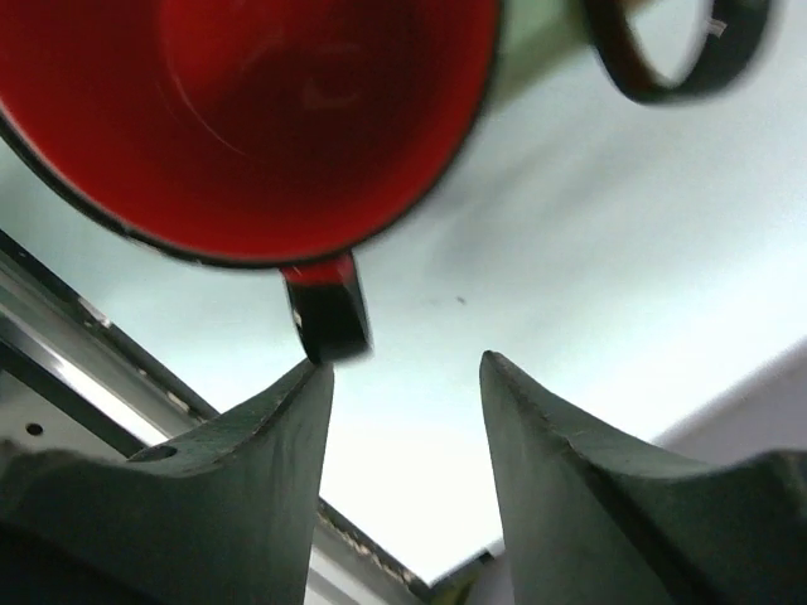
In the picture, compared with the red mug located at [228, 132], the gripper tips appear lower.
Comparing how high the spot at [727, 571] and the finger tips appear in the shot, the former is lower.
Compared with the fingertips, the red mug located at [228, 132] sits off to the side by 2.2 inches left.
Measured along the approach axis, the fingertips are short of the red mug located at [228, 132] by 2.4 inches.
